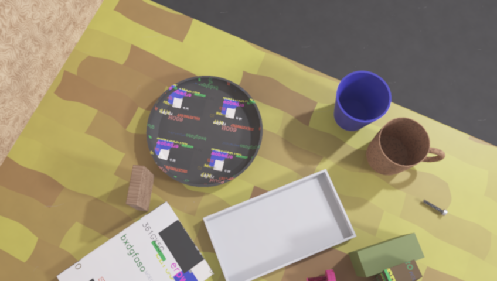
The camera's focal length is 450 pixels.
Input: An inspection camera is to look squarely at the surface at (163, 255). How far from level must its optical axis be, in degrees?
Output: 90
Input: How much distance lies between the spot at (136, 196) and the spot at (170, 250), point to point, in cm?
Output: 11.4
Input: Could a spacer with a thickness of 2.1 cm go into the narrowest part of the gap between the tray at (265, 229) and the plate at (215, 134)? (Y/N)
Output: Y
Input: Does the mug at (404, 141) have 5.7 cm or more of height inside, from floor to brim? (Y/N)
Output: Y
